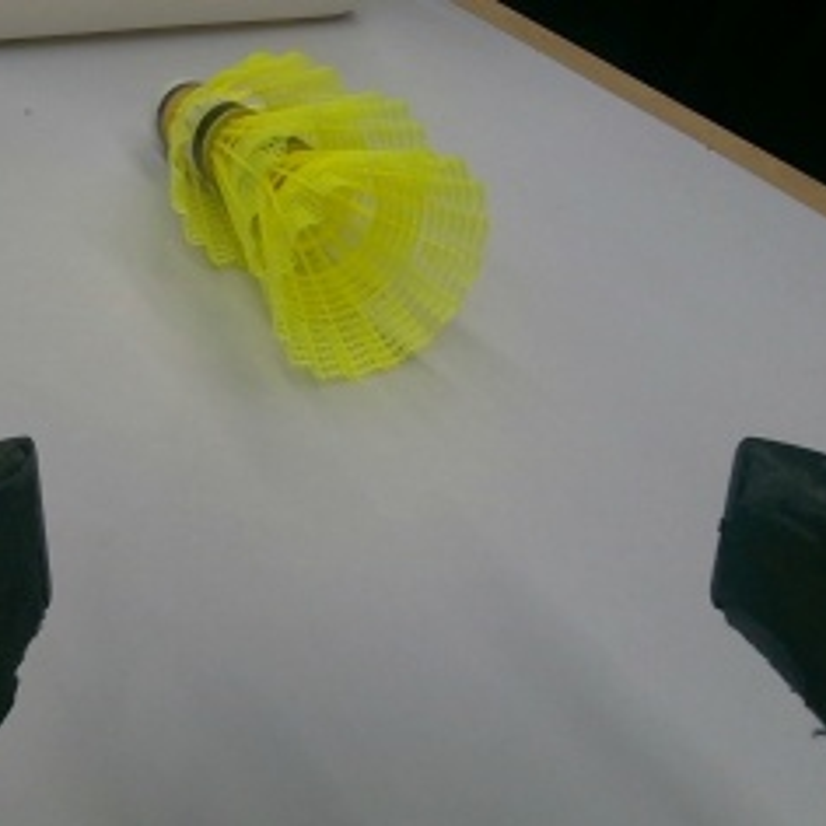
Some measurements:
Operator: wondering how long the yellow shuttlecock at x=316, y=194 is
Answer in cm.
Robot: About 10.5 centimeters.
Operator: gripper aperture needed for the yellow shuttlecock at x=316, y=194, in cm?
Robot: About 6.2 centimeters.
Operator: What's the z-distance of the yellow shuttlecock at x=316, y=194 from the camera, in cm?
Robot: About 19.4 centimeters.
